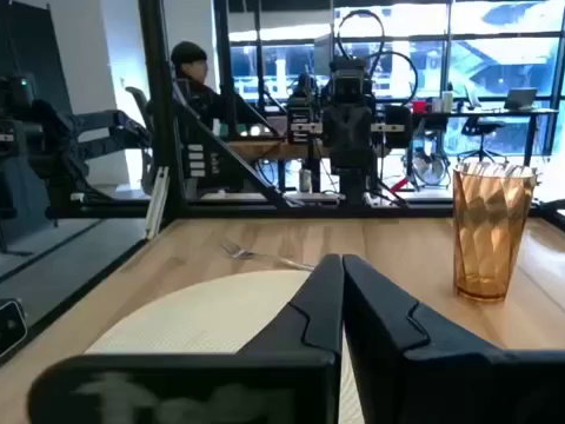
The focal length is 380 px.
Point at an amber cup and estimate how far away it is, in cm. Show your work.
Pixel: (493, 186)
Edge pixels: (494, 164), (494, 302)
Size in pixels = 302 - 164 = 138 px
Physical size ≈ 16.3 cm
Depth = focal length × physical size / size in pixels = 380 × 16.3 / 138 = 44.9 cm
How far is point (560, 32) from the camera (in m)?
3.772
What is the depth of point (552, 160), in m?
4.127
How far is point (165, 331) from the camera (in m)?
0.415
